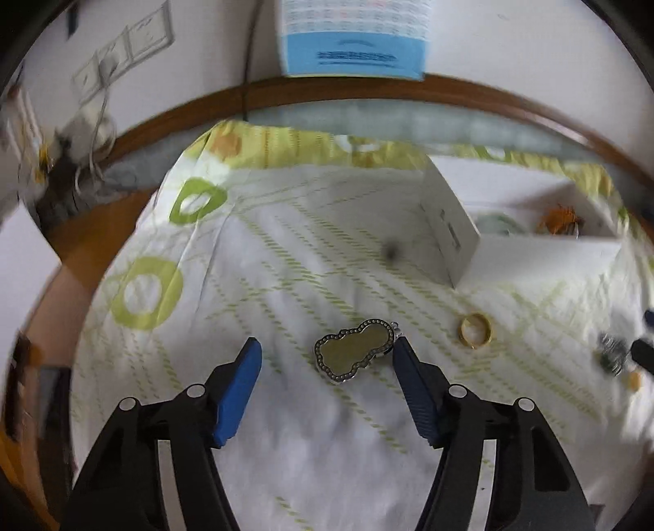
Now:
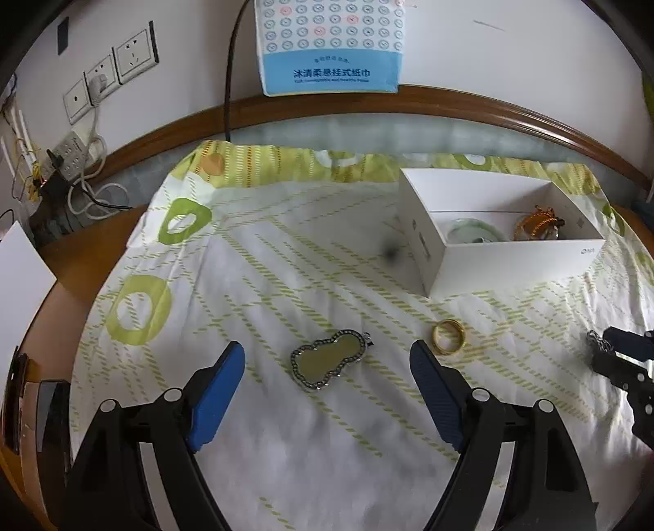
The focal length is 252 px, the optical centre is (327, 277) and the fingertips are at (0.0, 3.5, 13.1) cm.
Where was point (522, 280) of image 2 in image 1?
[545, 276]
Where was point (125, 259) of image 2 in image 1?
[134, 240]
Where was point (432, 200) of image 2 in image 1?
[461, 190]
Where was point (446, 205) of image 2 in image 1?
[471, 197]
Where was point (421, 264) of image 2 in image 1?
[448, 254]
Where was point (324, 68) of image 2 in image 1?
[348, 50]
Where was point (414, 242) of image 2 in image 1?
[441, 231]
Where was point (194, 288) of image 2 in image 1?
[207, 271]
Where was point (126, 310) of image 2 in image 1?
[133, 293]
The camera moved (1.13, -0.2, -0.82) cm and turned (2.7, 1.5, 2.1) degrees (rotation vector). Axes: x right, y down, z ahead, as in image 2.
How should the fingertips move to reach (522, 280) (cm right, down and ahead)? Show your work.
Match in image 1: (545, 276)
Lens distortion: too large to triangulate
Estimated depth ≈ 14.4 cm
Right of the camera ≈ 14.4 cm
Down from the camera ≈ 0.2 cm
Offset = (right, down, depth) - fingertips = (14.4, 0.2, 14.4) - (0.0, 3.5, 13.1) = (14.4, -3.3, 1.3) cm
Would closing now pinch that exact spot? no
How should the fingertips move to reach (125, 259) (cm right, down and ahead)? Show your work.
Match in image 1: (134, 240)
Lens distortion: too large to triangulate
Estimated depth ≈ 17.7 cm
Right of the camera ≈ -18.7 cm
Down from the camera ≈ -1.6 cm
Offset = (right, down, depth) - fingertips = (-18.7, -1.6, 17.7) - (0.0, 3.5, 13.1) = (-18.7, -5.1, 4.6) cm
Would closing now pinch that exact spot? no
